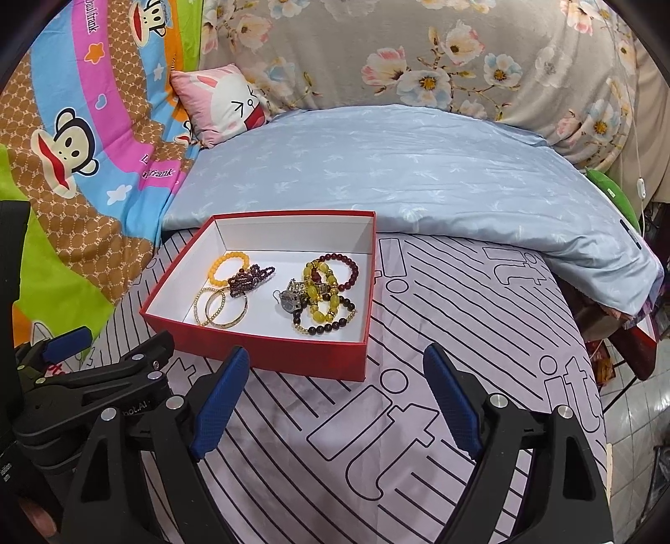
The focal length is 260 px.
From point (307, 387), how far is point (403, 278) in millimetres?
169

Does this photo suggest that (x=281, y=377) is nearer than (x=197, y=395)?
No

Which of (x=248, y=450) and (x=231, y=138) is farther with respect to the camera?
(x=231, y=138)

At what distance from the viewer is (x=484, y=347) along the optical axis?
0.749 ft

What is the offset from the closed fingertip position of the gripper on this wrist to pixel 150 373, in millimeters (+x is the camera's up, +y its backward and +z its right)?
(-4, 40, -84)

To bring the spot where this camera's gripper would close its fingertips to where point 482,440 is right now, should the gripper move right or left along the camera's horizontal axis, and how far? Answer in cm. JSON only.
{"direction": "right", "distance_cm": 4.4}

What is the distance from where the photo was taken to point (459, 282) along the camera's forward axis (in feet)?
0.963

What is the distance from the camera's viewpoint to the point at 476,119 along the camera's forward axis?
0.796 meters

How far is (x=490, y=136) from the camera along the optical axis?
2.269ft

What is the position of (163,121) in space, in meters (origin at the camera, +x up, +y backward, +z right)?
(0.483, -0.539, -0.521)

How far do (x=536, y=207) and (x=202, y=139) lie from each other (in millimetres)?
969

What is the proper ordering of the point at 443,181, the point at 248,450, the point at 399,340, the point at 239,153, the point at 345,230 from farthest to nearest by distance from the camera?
the point at 239,153, the point at 443,181, the point at 345,230, the point at 399,340, the point at 248,450

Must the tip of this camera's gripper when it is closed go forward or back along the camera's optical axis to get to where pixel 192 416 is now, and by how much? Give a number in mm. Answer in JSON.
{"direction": "back", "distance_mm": 62}

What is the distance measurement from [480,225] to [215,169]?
0.585 meters

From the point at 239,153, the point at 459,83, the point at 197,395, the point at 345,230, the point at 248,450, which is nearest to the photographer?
the point at 197,395

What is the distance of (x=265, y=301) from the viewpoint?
29.6 cm

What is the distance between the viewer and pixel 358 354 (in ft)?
0.605

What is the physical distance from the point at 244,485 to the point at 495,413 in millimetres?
201

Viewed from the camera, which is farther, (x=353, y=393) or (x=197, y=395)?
(x=353, y=393)

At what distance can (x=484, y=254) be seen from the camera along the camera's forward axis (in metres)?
0.327

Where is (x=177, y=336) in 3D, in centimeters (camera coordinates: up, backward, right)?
(-5.4, -21.8, -15.7)

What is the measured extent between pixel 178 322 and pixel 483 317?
309 millimetres

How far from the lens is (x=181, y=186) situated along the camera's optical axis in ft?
1.660

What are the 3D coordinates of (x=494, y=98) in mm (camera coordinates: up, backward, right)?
(734, -700, 636)

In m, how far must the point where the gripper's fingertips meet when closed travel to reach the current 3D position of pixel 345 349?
0.053

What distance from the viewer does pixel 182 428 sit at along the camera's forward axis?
6.2 cm

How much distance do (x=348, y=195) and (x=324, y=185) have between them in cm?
5.7
